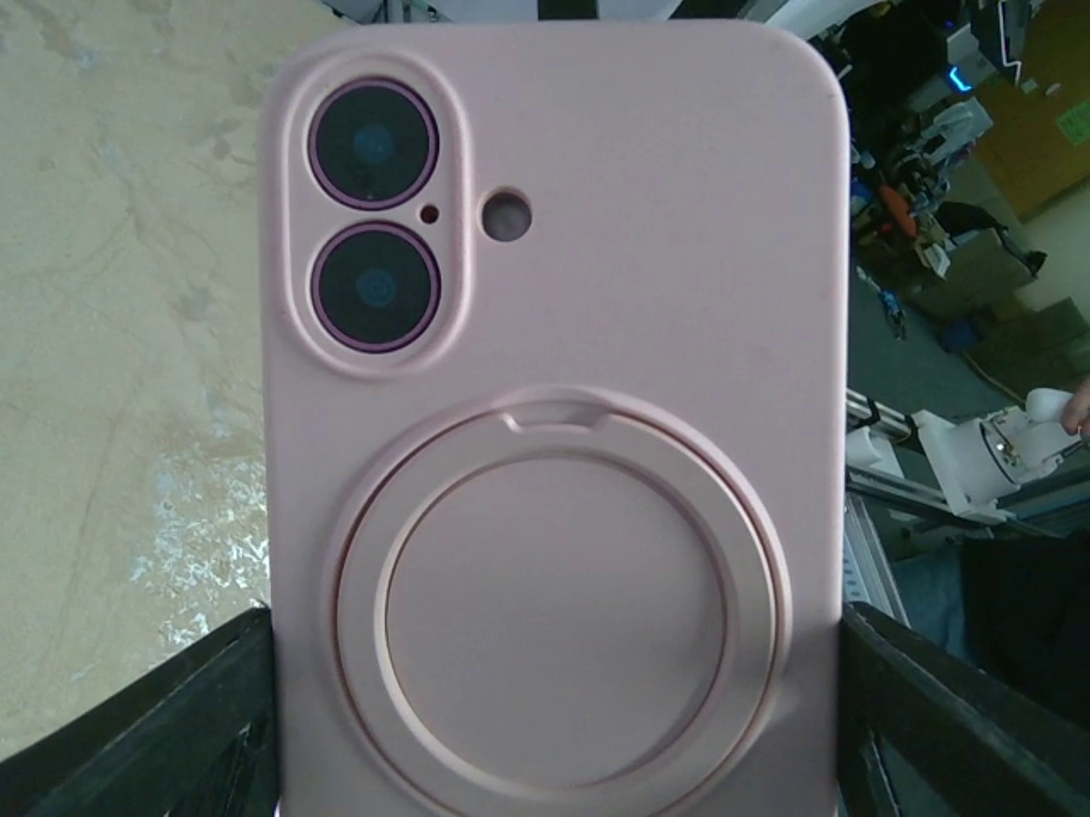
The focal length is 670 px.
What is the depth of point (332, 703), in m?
0.085
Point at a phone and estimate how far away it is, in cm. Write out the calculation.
Position in the image: (554, 245)
Endpoints: (266, 418), (842, 418)
Size in the image = 842 - 266 = 576 px
True size: about 7.2 cm
Depth = focal length * true size / size in the image = 670 * 7.2 / 576 = 8.4 cm
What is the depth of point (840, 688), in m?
0.086
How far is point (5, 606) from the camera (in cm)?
23.9
